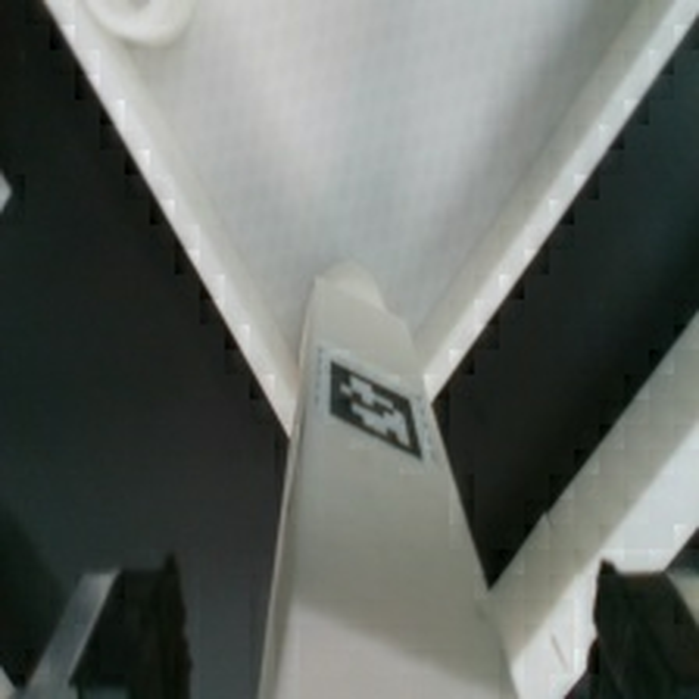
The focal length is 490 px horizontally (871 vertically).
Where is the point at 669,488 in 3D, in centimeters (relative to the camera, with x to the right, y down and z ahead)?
(11.7, 3.0, 18.4)

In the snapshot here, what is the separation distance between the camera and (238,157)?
18.7 centimetres

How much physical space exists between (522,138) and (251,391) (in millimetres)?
122

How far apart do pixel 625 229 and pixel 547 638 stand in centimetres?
9.7

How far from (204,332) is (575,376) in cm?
15.3

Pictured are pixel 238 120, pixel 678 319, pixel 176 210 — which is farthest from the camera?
pixel 678 319

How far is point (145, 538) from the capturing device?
0.208 metres

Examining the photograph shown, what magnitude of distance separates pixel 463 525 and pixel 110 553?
17.5cm

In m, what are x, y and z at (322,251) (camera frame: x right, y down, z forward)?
(-0.012, -0.021, 0.194)

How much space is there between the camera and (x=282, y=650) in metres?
0.063

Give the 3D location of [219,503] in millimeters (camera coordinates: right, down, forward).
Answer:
(-57, 38, 208)

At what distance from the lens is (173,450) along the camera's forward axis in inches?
8.01

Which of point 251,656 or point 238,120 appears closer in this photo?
point 238,120

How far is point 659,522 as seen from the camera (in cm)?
18.5

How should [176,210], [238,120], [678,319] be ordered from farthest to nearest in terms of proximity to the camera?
[678,319] > [238,120] > [176,210]

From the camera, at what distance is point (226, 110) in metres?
0.185

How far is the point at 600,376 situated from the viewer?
0.208 metres

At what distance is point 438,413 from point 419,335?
2.1 cm

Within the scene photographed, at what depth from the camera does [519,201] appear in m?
0.191

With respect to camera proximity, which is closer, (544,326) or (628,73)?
(628,73)

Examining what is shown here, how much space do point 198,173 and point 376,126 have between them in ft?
0.224

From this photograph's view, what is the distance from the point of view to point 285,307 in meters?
0.197

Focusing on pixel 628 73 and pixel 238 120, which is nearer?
pixel 628 73
